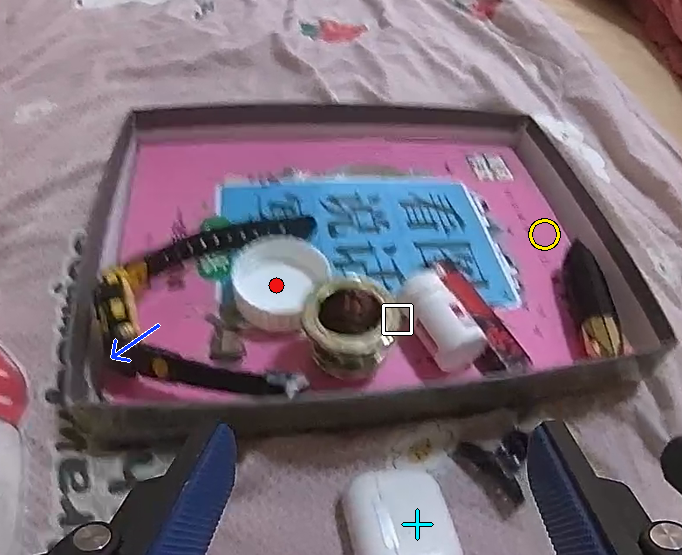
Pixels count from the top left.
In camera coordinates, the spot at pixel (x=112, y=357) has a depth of 222 millimetres.
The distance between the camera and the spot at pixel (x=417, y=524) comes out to 205 millimetres.
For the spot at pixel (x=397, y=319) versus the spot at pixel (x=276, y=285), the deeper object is the spot at pixel (x=276, y=285).
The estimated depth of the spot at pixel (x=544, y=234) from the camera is 343 millimetres.
